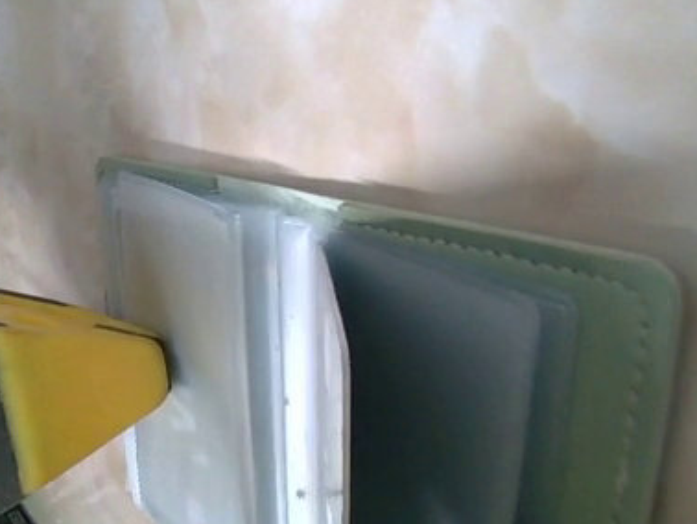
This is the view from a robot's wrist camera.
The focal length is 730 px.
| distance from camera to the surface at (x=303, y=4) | 12.8 cm |
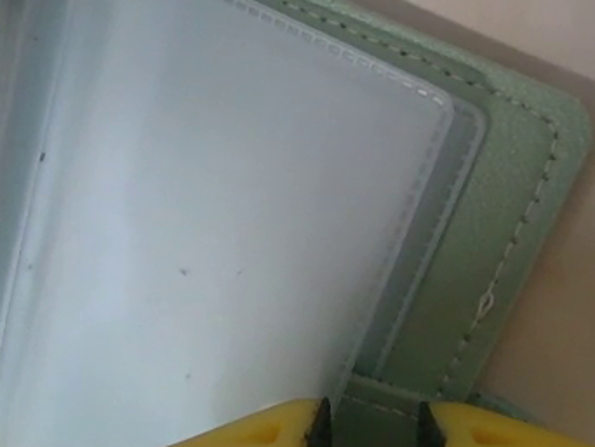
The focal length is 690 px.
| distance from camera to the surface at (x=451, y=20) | 8.5 cm |
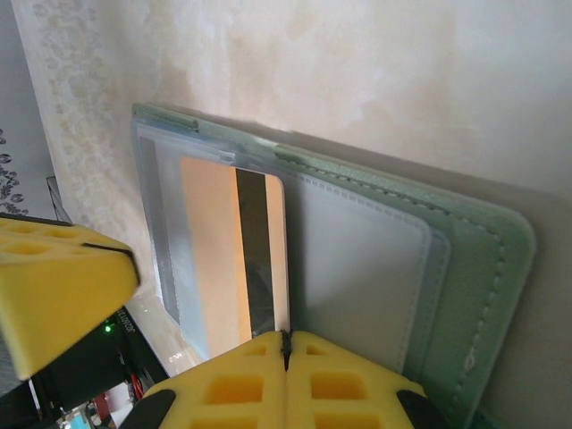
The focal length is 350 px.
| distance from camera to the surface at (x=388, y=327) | 7.7 cm |
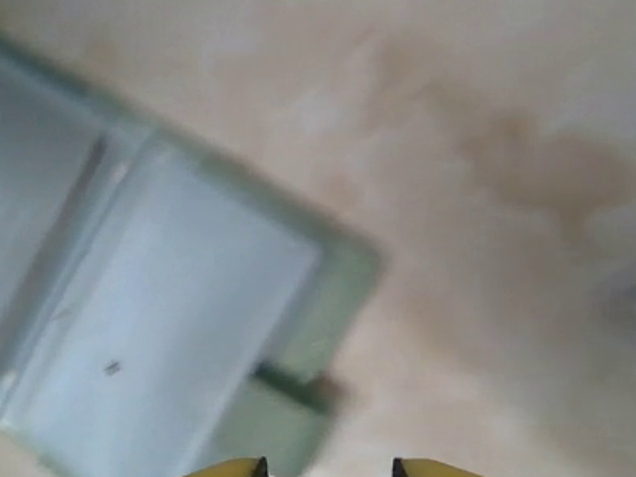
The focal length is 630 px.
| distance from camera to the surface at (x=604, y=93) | 16.1 cm |
